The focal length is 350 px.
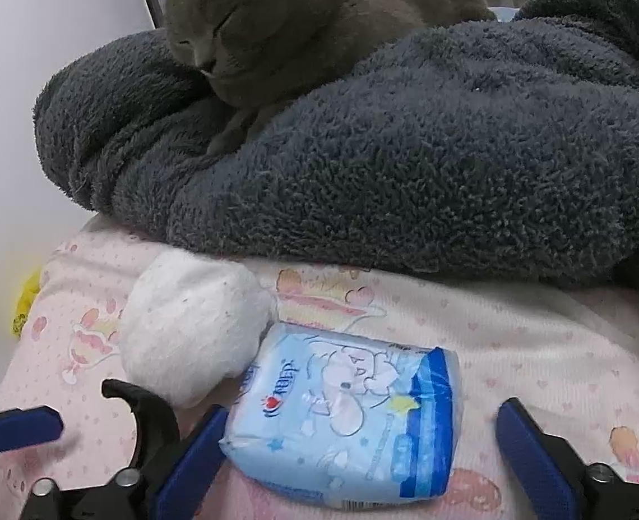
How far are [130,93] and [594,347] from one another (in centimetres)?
30.8

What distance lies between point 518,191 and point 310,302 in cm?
9.7

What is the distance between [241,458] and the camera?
0.091 m

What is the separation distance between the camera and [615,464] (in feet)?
0.214

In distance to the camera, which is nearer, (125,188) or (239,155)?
(239,155)

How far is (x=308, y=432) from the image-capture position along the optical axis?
9.1 cm

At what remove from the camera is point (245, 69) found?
170 millimetres

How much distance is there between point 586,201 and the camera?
0.293ft

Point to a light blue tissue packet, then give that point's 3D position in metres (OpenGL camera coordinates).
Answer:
(350, 419), at (0.008, -0.046, -0.091)

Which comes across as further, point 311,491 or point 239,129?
point 239,129

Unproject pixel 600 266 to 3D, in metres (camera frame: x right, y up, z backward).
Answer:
(0.105, 0.001, -0.099)

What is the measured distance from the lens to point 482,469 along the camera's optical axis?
8.3 cm

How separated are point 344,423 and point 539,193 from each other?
0.319ft

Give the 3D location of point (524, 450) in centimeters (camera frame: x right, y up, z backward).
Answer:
(5.6, -5.1, -7.2)

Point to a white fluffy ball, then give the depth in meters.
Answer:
[191,320], 0.109 meters

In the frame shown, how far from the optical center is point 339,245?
15.3 centimetres

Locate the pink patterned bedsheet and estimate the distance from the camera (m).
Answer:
(560,366), 0.100 m

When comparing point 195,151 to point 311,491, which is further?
point 195,151

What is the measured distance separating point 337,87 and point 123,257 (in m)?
0.176

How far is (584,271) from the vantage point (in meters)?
0.104

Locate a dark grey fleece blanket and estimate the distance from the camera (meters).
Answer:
(476, 141), 0.105 meters
